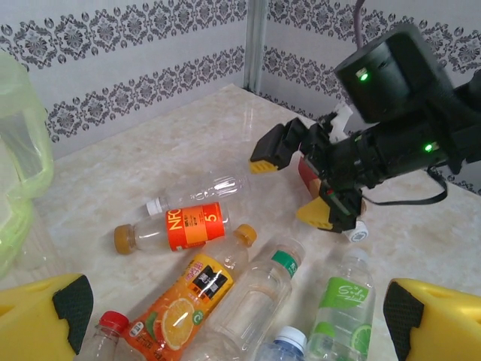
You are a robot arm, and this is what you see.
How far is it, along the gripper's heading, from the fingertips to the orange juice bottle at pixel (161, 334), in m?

Close to 0.125 m.

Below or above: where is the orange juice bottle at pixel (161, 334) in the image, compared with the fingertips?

In the image, the orange juice bottle at pixel (161, 334) is below the fingertips.

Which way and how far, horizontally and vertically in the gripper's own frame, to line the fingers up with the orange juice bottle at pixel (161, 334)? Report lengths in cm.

The gripper should go 7.5 cm to the left and 18.9 cm down.

